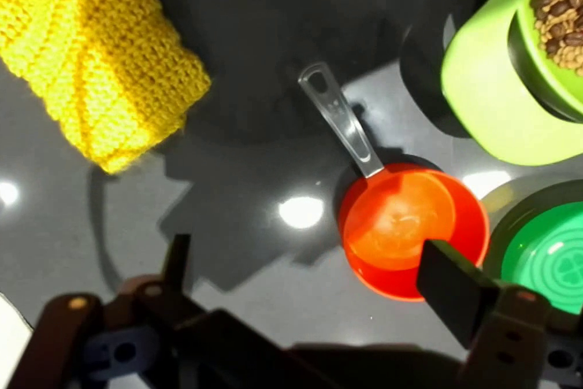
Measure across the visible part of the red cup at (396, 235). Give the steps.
True span ≈ 9.2 cm
Edges: (350, 265), (468, 189)
Apparent span = √((468 − 350)² + (265 − 189)²) = 140 px
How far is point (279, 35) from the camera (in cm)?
29.9
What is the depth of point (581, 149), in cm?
23.2
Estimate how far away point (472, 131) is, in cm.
23.0
